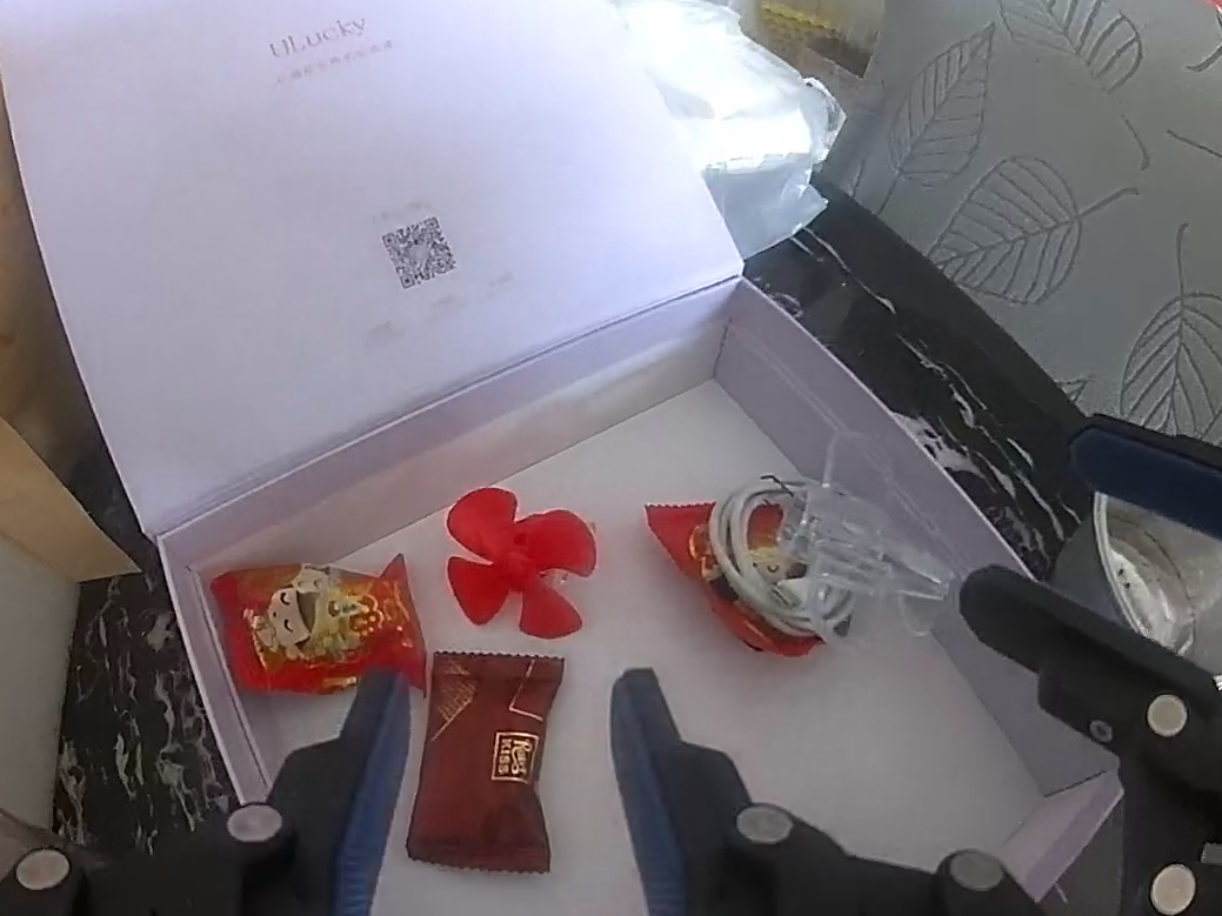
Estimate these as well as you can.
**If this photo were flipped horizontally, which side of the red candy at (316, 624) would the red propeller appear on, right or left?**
Left.

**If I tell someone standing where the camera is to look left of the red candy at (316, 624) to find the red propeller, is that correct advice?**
No.

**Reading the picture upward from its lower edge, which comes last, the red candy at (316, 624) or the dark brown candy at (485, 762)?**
The red candy.

